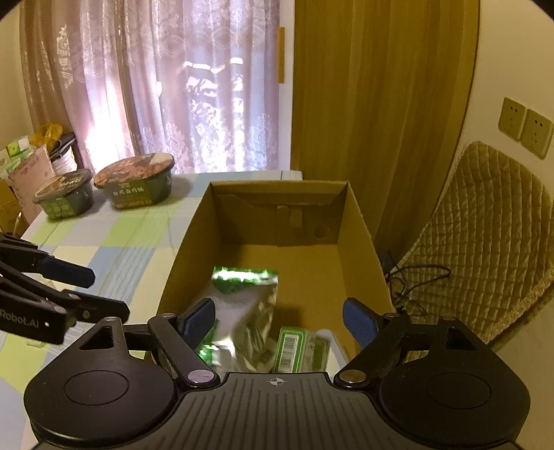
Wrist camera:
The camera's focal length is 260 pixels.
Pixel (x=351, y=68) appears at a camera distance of 19.0 inches.
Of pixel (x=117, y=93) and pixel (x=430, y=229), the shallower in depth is pixel (x=430, y=229).
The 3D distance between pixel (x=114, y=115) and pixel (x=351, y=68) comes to 54.9 inches.
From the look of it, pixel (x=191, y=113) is 52.2 inches from the camera.
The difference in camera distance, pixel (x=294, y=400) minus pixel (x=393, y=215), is -28.9 inches.
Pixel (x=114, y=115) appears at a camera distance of 46.9 inches.
